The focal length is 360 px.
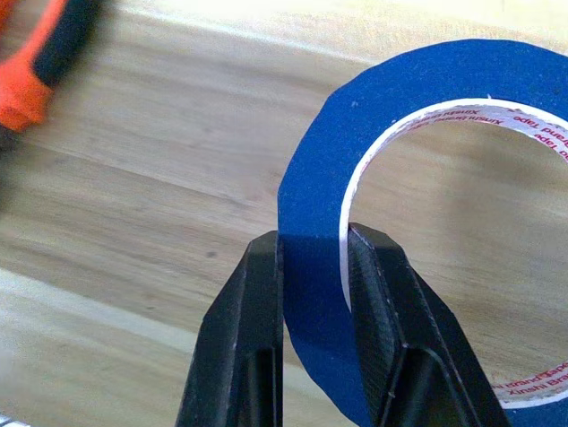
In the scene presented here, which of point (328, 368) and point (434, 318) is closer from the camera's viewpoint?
point (434, 318)

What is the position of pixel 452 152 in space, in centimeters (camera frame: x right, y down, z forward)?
(7.1, -2.6, 14.8)

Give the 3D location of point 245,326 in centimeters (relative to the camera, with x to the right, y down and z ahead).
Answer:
(-0.7, 2.0, 6.2)

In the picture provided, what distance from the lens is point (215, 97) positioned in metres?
0.163

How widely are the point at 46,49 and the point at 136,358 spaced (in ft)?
0.475

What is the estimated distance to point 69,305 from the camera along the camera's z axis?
0.506 feet

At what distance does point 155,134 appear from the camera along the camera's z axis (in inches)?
6.35

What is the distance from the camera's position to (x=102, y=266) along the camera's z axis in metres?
0.155

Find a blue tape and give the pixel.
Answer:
[400,176]

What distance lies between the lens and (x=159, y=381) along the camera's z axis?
0.493ft

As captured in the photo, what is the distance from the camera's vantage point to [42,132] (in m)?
0.161

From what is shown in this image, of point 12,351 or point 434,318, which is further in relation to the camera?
point 12,351

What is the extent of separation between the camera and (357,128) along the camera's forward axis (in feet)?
0.318

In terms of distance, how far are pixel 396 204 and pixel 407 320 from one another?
0.091 metres

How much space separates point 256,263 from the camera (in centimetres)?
7.7

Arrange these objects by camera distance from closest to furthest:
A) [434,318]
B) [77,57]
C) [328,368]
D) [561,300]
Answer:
[434,318], [328,368], [561,300], [77,57]

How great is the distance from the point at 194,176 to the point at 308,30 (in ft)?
0.284

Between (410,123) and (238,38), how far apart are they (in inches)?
4.11
